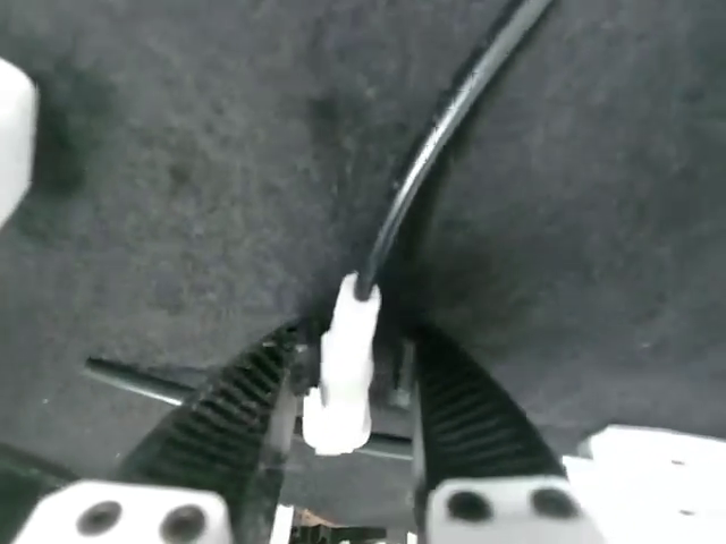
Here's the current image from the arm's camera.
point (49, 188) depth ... 0.111m
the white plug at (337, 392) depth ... 0.119m
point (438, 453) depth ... 0.088m
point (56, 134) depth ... 0.102m
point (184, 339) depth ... 0.141m
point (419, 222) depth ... 0.107m
